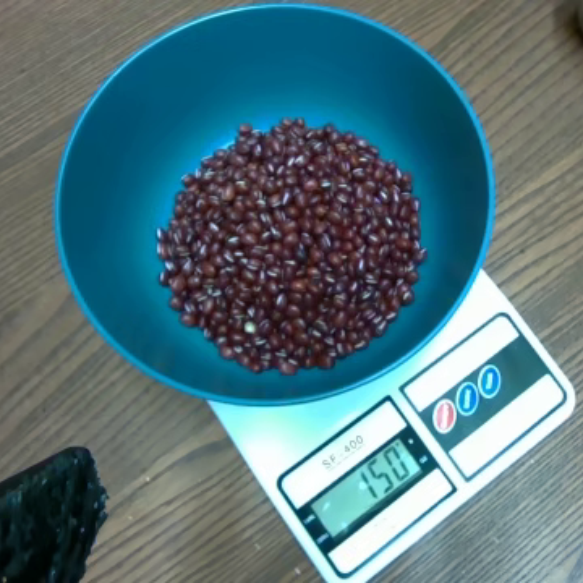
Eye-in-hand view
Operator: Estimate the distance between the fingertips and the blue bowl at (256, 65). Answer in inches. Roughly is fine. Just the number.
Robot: 8
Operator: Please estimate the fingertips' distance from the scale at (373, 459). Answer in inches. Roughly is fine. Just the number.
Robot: 7
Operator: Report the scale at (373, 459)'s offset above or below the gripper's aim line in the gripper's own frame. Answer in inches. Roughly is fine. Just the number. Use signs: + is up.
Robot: -4
